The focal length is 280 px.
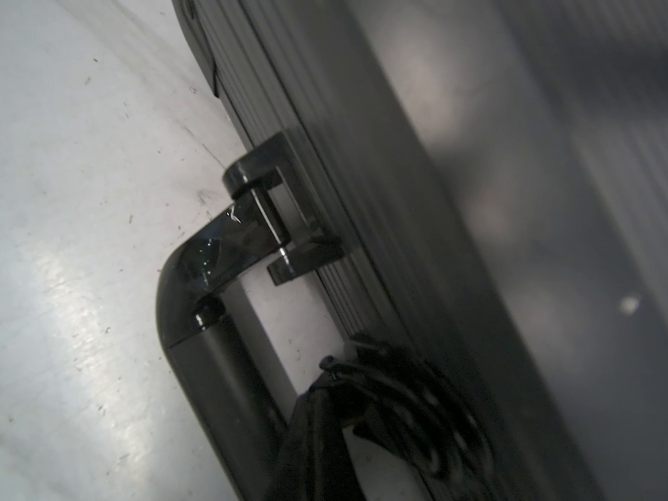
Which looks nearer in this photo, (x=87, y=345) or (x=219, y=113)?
(x=87, y=345)

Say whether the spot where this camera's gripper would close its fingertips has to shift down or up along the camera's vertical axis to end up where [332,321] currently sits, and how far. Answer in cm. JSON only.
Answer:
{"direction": "up", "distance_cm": 2.0}

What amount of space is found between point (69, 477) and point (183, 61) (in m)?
0.156

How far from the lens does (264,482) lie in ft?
0.286

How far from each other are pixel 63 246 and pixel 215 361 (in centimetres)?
7.1

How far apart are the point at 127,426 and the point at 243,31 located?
0.124m

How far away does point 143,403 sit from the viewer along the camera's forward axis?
0.097 m

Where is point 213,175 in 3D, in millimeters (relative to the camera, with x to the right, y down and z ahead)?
(-53, -31, 120)

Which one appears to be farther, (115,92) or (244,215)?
(115,92)

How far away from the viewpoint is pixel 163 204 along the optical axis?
4.35 inches

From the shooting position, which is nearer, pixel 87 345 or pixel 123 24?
pixel 87 345

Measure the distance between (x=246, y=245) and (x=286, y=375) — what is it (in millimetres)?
62

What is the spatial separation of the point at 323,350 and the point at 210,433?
0.053 m

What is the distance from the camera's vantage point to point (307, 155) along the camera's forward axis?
70 mm

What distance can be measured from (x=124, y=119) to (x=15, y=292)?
0.072 meters

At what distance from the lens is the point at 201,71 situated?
0.411 feet

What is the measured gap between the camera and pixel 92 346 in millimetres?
94

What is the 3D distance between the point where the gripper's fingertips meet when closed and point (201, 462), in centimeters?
4.9

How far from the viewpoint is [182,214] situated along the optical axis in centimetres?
11.3

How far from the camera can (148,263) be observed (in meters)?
0.105

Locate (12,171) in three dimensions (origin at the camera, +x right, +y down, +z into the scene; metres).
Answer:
(-0.117, -0.027, 0.094)

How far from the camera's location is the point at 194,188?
4.57 inches

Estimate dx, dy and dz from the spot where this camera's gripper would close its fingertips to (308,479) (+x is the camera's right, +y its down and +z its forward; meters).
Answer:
(0.000, -0.004, -0.034)

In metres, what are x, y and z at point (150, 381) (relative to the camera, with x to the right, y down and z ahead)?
(-0.068, 0.045, 0.099)

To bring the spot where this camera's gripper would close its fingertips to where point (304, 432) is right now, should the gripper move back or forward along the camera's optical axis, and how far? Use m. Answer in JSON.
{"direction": "back", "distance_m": 0.021}
